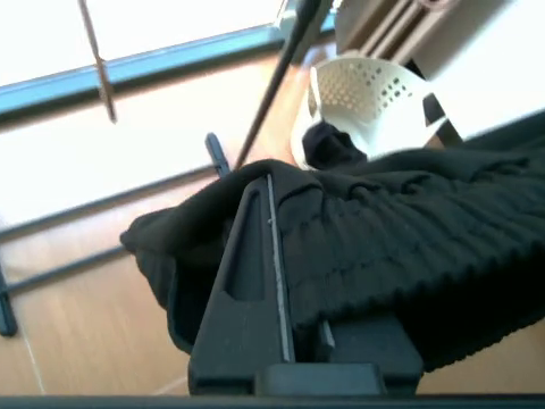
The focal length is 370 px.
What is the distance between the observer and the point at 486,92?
52.88 inches

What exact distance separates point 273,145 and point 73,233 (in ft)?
2.370

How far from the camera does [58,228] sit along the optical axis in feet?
3.489

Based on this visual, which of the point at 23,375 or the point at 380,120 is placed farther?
the point at 380,120

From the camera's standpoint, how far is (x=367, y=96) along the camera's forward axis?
1339 mm

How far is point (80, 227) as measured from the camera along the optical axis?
108.1 cm

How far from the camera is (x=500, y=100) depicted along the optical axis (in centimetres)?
131.0

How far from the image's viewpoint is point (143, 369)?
3.301 feet

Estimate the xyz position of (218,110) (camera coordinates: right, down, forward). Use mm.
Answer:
(-197, -340, 1338)

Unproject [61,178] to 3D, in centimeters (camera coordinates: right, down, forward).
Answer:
(-65.3, -7.9, 111.3)

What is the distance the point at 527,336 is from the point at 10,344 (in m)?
1.688

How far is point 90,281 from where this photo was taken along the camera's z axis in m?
1.041

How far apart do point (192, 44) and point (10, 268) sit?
3.112ft

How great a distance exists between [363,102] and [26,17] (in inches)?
42.63

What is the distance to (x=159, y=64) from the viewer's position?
50.32 inches

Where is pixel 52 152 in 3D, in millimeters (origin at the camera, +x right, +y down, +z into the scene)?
(-695, -163, 1132)

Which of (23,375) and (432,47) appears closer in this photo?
(23,375)

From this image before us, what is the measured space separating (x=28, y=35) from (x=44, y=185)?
16.96 inches

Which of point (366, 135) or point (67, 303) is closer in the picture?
point (67, 303)

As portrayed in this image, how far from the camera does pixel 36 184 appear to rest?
1.088m

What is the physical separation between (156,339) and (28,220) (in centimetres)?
50.7
